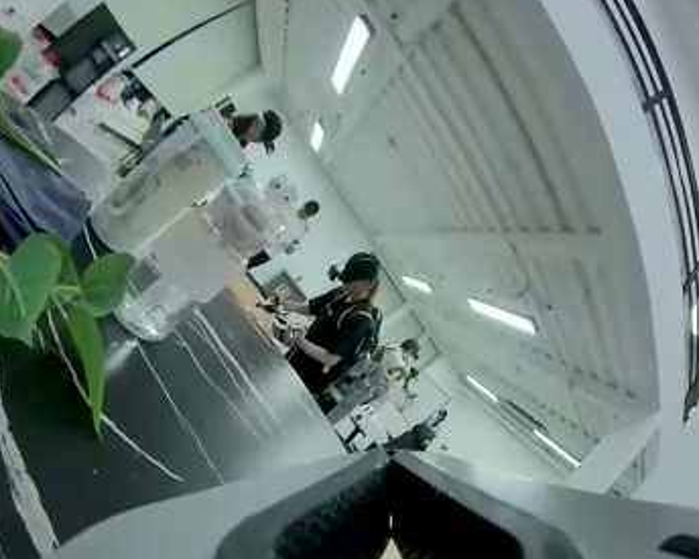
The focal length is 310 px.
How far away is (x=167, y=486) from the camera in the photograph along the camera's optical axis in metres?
0.17

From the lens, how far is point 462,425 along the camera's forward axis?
162.54 inches

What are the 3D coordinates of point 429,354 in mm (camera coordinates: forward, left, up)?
(4915, -1337, -1264)

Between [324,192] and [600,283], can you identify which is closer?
[600,283]

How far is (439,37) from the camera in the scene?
1.91m

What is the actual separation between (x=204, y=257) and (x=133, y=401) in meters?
0.13

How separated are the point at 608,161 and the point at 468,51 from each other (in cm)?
122.2

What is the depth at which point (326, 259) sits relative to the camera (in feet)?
17.19

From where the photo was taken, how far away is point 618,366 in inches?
83.58

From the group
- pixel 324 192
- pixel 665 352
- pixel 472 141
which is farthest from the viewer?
pixel 324 192

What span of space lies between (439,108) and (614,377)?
3036 mm

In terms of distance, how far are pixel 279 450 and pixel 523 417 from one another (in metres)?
4.74

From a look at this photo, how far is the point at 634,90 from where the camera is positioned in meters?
1.09

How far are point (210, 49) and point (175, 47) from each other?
1.940 feet

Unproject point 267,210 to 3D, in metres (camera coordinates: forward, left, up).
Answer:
(0.268, 0.073, 0.061)

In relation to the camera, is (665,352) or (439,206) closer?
(665,352)

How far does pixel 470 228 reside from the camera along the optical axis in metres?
3.23

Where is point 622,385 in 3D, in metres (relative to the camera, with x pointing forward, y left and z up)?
(2.172, -2.615, -0.993)

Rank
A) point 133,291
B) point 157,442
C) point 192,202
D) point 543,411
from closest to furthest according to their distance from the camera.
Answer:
1. point 157,442
2. point 133,291
3. point 192,202
4. point 543,411

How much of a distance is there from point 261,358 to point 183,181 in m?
0.33

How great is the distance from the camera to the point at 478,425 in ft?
13.53

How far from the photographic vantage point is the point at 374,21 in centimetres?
230.3

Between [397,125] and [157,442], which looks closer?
[157,442]
